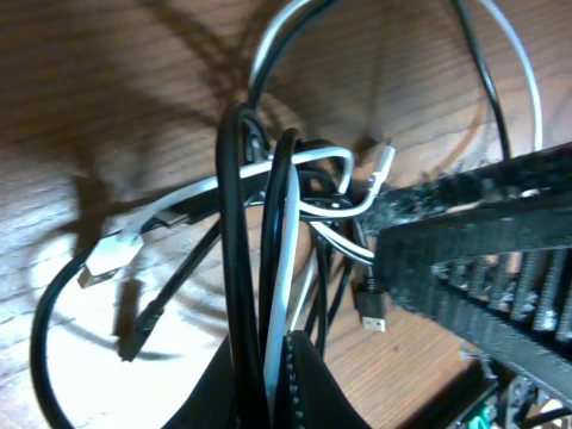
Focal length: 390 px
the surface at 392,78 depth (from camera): 19.2 centimeters.
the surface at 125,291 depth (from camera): 14.6 centimeters.
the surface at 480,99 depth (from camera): 23.5 centimeters.
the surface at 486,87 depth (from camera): 23.5 centimeters.
